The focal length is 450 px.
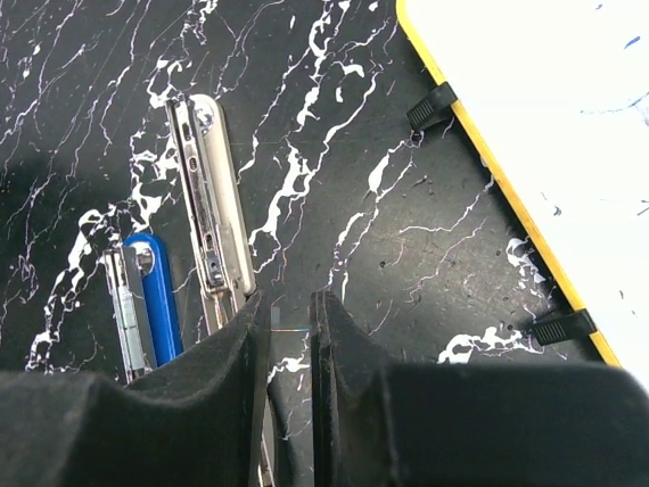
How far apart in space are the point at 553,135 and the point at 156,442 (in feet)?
0.83

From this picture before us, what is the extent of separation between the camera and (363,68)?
31.4 cm

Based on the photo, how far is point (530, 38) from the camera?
0.24 meters

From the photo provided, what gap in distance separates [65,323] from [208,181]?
0.17 meters

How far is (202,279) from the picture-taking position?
29.2cm

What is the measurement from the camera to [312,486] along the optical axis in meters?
0.29

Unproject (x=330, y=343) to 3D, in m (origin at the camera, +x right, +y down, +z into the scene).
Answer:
(0.001, 0.021, 0.095)

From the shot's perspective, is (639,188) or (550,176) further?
(550,176)

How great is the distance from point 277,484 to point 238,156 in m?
0.22

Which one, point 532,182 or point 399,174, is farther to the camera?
point 399,174

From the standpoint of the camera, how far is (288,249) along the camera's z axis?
31.0cm

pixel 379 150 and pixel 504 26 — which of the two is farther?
pixel 379 150

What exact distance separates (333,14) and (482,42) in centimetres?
12.0

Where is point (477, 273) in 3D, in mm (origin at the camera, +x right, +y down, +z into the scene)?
(96, 19, 282)

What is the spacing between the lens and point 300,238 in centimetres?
31.0

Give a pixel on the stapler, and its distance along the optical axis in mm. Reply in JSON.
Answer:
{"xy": [212, 199], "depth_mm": 304}

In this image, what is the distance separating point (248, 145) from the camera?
0.33m

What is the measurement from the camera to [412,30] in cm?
27.9
